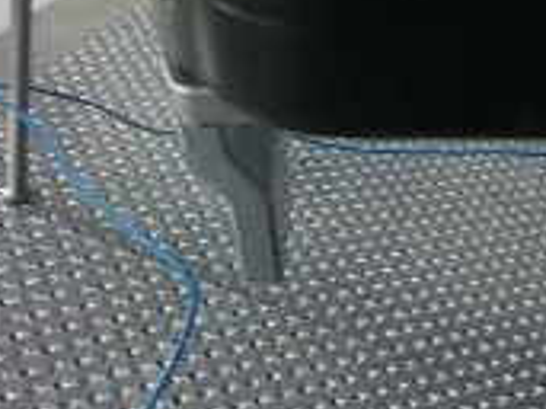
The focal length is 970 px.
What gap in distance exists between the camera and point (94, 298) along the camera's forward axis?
598 mm

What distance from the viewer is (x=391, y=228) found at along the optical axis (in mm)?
703

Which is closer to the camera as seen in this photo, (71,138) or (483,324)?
(483,324)

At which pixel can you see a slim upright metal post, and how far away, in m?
[20,84], 0.609 m

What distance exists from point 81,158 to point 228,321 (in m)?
0.18

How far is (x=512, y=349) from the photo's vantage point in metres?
0.62

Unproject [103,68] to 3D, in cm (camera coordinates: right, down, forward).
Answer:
(-13.7, -11.1, 81.4)

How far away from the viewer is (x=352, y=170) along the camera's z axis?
754mm

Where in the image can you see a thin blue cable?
(167, 257)

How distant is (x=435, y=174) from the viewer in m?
0.77

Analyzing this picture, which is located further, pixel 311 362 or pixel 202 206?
pixel 202 206

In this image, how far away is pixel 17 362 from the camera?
54.9 cm

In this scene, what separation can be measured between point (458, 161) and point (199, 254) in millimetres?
258

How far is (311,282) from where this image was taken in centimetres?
64.0

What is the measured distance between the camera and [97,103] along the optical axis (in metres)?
0.76

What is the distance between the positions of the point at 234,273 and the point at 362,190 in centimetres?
14.7

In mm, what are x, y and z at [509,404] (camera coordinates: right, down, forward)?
(144, 122, 579)

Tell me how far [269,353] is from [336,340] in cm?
4.5

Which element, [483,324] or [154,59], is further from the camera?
[154,59]
